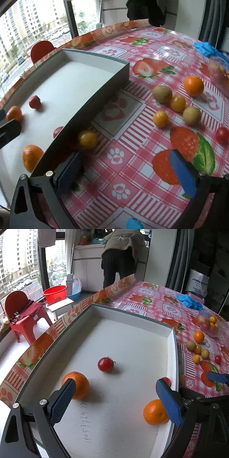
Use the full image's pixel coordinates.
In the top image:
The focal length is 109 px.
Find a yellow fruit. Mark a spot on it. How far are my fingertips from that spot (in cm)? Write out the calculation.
Where the fingertips would meet: at (126, 150), depth ≈ 12.9 cm
Yellow fruit: at (88, 139), depth ≈ 10.8 cm
Ahead = object depth - fingertip depth = 10.8 - 12.9 = -2.1 cm
Right of the fingertips ≈ -4.0 cm
Down from the fingertips ≈ -1.7 cm
Distance = √(ahead² + right² + down²) = √((-2.1)² + (-4.0)² + (-1.7)²) = 4.8 cm
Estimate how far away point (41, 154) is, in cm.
9.2
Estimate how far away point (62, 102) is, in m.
0.152
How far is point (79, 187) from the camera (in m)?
0.098
